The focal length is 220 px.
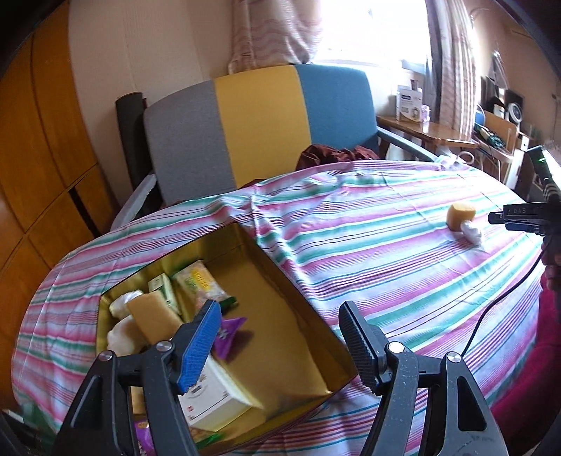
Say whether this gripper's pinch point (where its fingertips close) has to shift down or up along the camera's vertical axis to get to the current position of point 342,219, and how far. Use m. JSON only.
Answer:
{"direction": "up", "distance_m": 0.083}

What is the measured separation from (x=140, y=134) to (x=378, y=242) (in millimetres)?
1144

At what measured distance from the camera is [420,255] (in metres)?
0.297

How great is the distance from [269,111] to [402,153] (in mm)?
1130

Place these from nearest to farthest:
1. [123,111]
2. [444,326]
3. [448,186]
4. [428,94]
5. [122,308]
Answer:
[444,326] → [122,308] → [448,186] → [123,111] → [428,94]

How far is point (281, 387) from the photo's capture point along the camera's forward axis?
0.193m

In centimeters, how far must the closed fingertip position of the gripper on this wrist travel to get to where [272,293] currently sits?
15.9

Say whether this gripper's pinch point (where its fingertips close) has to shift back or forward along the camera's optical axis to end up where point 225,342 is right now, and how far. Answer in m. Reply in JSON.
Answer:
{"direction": "forward", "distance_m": 0.085}

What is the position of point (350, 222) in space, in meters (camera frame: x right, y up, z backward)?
(0.130, 0.041, -0.377)

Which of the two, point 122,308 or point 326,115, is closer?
point 122,308

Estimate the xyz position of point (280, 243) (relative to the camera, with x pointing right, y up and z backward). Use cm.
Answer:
(0.2, 0.3, -33.6)

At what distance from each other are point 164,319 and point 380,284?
11.00 inches

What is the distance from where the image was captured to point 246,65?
31.29 inches

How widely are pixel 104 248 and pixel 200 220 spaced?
30.9 centimetres

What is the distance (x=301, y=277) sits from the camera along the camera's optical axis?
0.938 ft

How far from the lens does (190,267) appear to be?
31.5 cm

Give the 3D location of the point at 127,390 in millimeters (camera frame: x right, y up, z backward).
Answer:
(-61, -59, -55)

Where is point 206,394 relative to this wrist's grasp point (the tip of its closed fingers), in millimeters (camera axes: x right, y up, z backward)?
(-61, -92, -12)

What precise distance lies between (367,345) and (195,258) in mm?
308

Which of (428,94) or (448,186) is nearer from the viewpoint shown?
(448,186)

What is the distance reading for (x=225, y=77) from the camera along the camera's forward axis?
73.4 centimetres

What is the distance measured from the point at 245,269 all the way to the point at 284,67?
957mm

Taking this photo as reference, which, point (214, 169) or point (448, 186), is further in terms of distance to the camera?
point (214, 169)

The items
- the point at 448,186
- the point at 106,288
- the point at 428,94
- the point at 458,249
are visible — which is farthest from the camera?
the point at 428,94

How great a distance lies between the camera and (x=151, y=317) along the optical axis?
0.204m

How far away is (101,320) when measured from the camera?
226 millimetres

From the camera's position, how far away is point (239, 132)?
839mm
